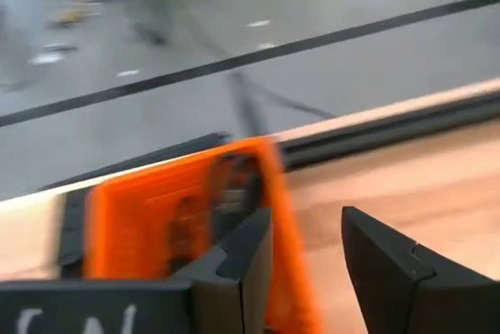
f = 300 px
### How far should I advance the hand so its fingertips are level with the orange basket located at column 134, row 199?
0.082 m

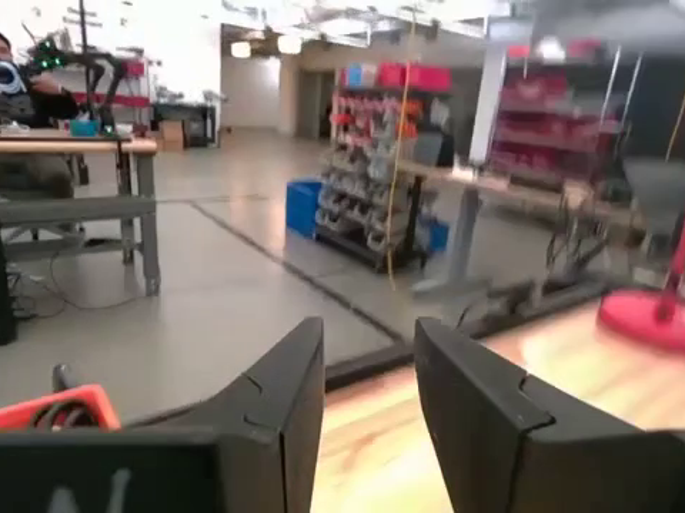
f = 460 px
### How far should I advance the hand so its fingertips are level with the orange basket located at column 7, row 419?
0.118 m

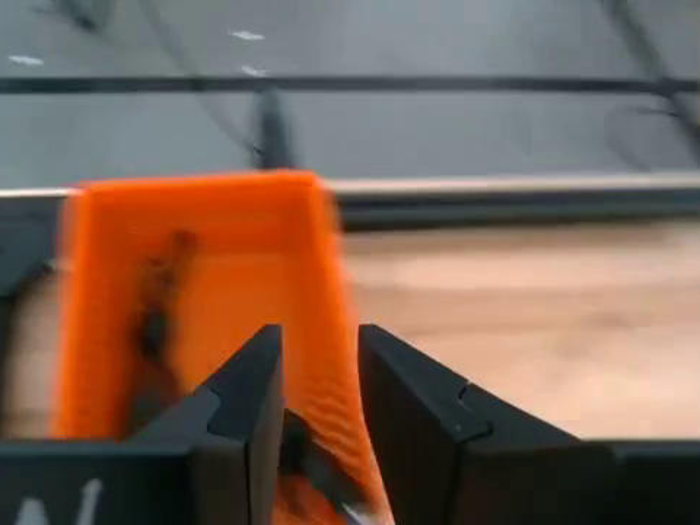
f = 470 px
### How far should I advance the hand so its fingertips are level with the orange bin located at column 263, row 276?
0.143 m

